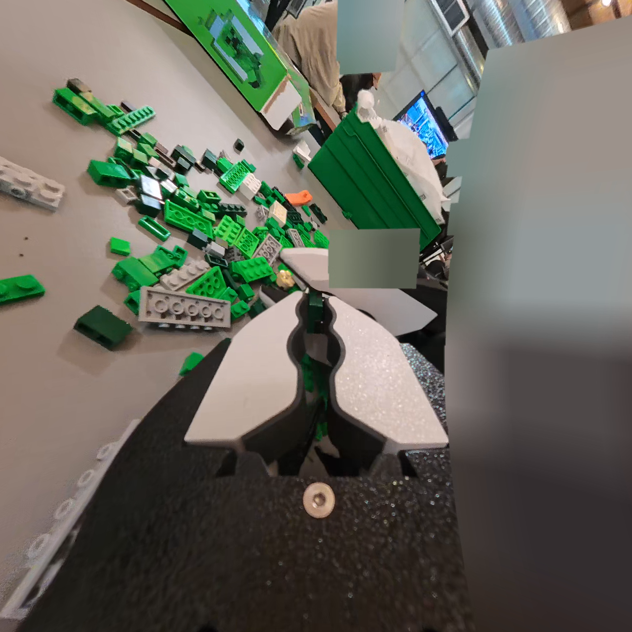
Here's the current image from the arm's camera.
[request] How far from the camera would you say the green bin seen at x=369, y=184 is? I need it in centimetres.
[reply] 51.1 cm.
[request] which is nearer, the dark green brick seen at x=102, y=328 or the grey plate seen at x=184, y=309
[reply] The dark green brick.
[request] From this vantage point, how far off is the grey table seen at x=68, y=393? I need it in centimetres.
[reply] 9.4 cm.
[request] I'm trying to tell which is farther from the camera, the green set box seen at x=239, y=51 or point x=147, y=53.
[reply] The green set box seen at x=239, y=51.
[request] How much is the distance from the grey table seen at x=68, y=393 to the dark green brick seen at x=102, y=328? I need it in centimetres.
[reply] 2.5 cm.
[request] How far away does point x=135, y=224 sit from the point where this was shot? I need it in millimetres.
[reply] 151 mm.
